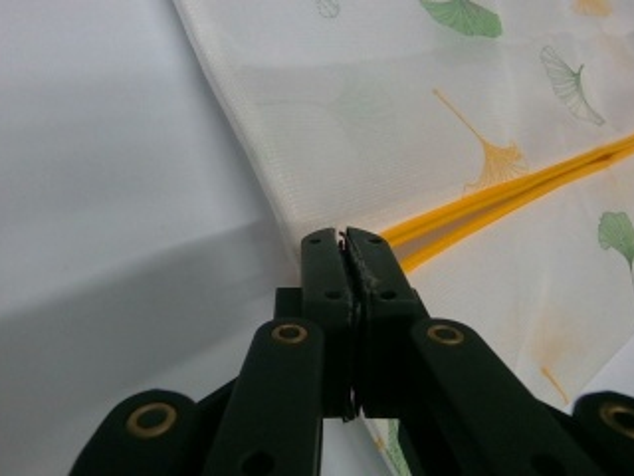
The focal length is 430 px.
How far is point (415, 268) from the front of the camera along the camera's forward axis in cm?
15.5

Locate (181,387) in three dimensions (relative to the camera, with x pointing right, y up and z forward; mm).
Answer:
(-34, -38, 107)

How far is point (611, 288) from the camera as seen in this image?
21.5cm

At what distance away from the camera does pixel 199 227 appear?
0.398 ft

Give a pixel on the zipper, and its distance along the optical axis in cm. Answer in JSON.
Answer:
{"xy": [520, 193], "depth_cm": 20.1}

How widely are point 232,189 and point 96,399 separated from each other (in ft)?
0.219

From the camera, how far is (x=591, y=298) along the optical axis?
0.205 m

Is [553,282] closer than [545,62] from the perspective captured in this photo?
Yes

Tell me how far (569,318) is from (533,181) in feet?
0.213

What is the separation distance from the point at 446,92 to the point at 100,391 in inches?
7.03

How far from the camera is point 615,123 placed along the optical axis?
0.266 meters

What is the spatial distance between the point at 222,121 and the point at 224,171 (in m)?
0.017

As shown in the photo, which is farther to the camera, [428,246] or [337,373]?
[428,246]

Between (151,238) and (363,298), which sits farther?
(151,238)

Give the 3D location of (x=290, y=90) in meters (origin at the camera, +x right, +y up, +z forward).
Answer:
(-0.010, 0.053, 0.153)

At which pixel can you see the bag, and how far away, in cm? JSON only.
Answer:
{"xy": [500, 149], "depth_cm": 20.2}

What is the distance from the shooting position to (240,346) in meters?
0.117

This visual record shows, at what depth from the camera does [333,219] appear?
0.137m

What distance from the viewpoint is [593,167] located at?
239mm
